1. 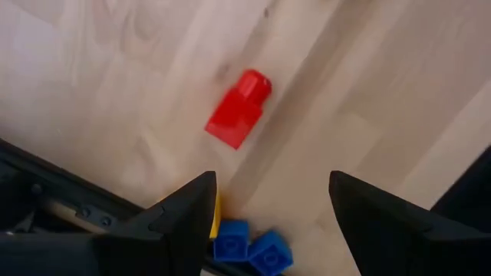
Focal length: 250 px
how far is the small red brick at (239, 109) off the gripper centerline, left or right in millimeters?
left by 16 mm

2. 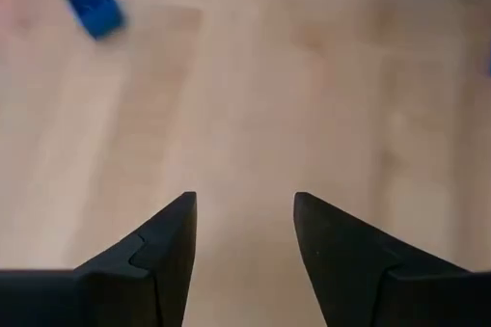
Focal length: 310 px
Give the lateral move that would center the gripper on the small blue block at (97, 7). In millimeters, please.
left by 100 mm

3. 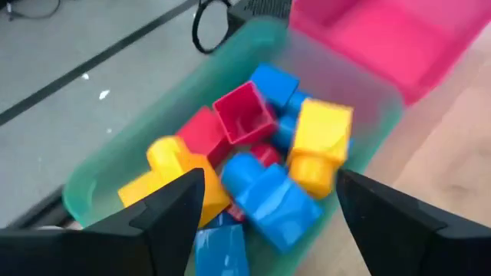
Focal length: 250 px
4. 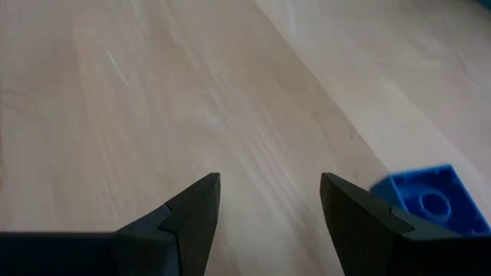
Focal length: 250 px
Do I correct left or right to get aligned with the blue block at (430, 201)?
right

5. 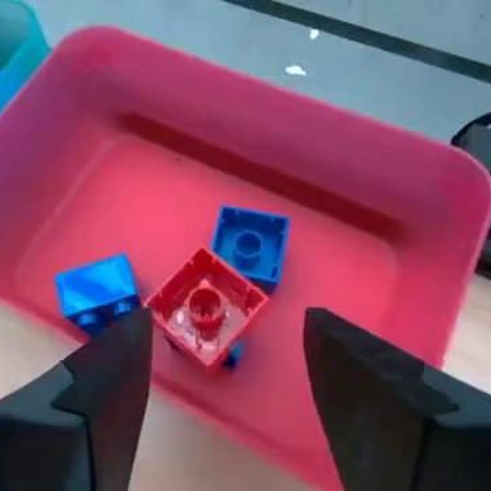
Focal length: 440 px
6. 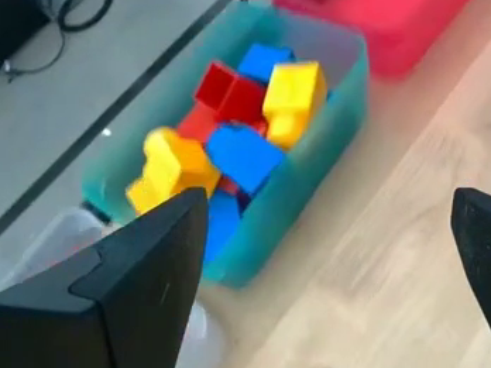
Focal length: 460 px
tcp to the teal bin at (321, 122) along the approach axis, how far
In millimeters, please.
168 mm

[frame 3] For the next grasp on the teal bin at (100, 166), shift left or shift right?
left

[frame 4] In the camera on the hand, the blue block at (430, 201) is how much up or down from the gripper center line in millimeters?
down by 8 mm

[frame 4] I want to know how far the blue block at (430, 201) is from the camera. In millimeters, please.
109 mm

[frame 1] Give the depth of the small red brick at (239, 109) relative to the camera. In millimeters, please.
183 mm

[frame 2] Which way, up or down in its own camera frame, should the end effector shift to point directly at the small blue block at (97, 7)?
up

